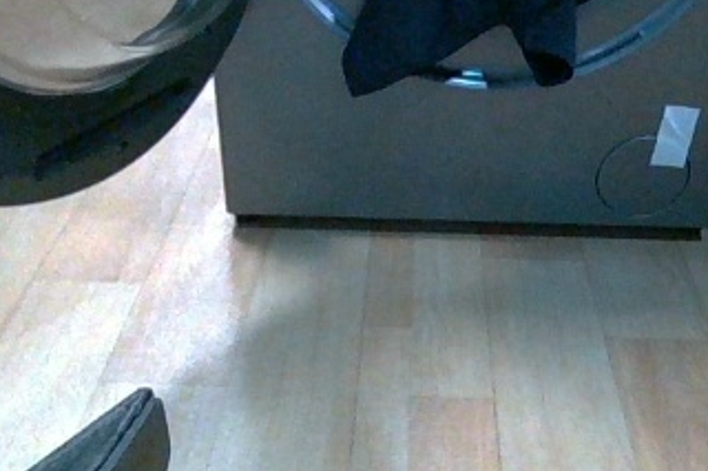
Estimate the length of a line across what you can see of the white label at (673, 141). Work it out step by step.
Real size ≈ 7.8 cm
Edges: (667, 167), (683, 108)
Size in the image = √((683 - 667)² + (167 - 108)²) = 61 px
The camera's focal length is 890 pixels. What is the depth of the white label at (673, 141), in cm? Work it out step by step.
Distance = focal length × real size / size in the image = 890 × 7.8 / 61 = 113.8 cm
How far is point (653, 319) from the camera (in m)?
1.028
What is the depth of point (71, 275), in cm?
101.8
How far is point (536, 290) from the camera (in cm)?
106.0
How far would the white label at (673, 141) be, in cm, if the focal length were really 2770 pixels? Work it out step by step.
Distance = focal length × real size / size in the image = 2770 × 7.8 / 61 = 354.2 cm
